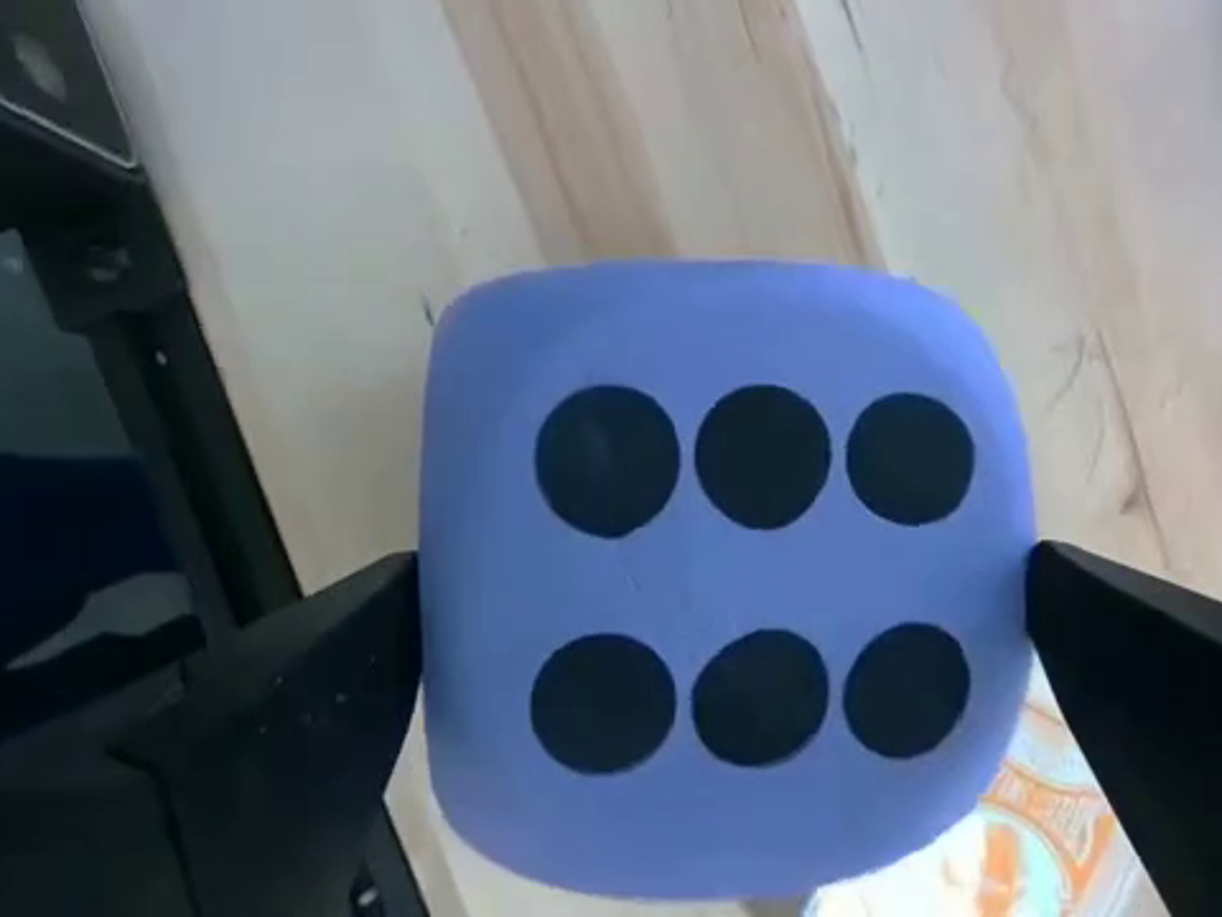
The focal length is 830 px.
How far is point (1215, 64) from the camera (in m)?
0.199
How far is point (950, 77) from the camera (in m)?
0.189
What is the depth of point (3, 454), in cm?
16.3
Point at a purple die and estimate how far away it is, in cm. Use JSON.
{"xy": [726, 561], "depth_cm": 9.9}
